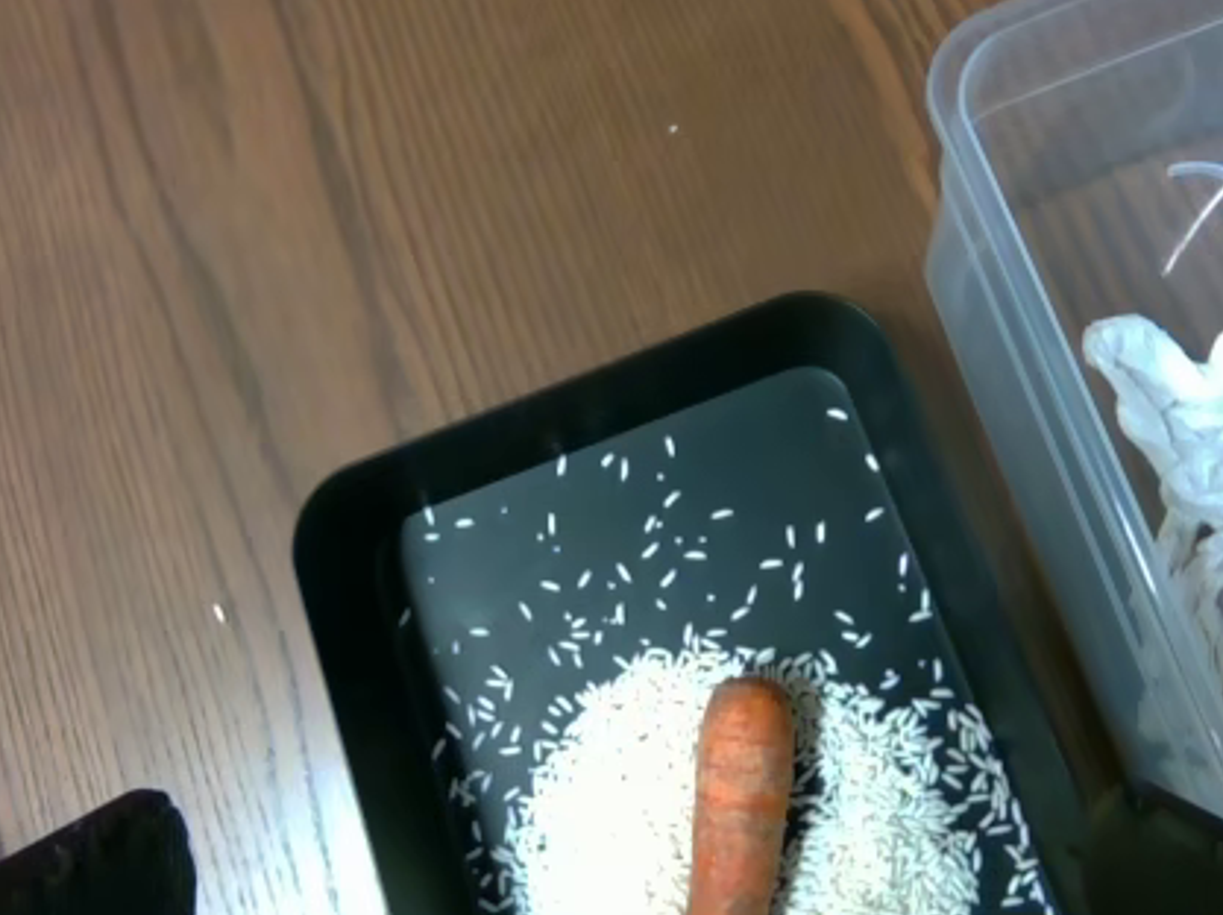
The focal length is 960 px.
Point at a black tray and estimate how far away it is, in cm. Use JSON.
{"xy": [417, 579], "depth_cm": 31.8}
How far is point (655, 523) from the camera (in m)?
0.309
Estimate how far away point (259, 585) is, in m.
0.332
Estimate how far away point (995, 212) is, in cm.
21.0
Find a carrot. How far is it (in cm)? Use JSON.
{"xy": [743, 793], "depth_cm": 26.6}
